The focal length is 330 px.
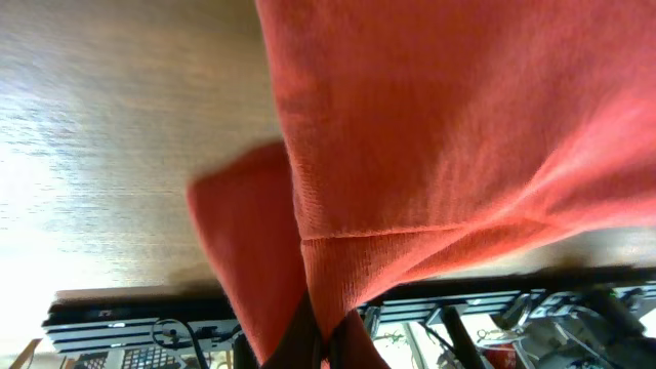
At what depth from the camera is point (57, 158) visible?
0.729 feet

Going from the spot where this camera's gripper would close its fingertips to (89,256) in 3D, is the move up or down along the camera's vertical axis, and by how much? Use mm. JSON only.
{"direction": "down", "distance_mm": 28}

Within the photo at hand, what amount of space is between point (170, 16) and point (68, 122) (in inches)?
3.85

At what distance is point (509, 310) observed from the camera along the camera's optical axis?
18.91 inches

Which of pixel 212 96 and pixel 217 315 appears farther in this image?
pixel 217 315

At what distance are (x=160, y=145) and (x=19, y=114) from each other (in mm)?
78

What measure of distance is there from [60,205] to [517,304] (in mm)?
546

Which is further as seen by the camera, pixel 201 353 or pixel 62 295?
pixel 201 353

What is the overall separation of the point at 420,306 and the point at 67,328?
0.382 metres

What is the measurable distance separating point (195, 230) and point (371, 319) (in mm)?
238

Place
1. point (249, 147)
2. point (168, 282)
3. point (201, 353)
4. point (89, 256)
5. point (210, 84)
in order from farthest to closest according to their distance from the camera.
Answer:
point (201, 353), point (168, 282), point (89, 256), point (249, 147), point (210, 84)

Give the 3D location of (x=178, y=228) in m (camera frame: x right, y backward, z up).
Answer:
(-0.129, -0.283, -0.036)

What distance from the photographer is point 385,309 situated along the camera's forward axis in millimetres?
410

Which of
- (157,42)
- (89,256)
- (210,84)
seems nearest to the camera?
(157,42)

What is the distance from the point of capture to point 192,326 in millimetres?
338

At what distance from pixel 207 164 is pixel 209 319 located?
0.585 feet

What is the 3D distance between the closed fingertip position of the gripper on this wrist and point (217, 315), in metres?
0.287

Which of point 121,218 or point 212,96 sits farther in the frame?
point 121,218

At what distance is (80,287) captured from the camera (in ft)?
1.007

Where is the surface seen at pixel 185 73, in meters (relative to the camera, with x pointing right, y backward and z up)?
(-0.089, -0.203, 0.069)

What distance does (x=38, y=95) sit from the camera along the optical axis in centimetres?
19.5

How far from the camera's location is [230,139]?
0.239 meters

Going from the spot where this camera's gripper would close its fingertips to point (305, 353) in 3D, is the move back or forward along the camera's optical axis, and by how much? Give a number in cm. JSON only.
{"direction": "back", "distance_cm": 3.6}

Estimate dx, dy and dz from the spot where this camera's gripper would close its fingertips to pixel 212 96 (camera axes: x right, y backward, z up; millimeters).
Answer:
(-76, -121, 92)

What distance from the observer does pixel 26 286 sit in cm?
29.2

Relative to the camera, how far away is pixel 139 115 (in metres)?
0.215

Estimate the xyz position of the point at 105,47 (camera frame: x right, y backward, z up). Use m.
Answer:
(-0.127, -0.186, 0.078)
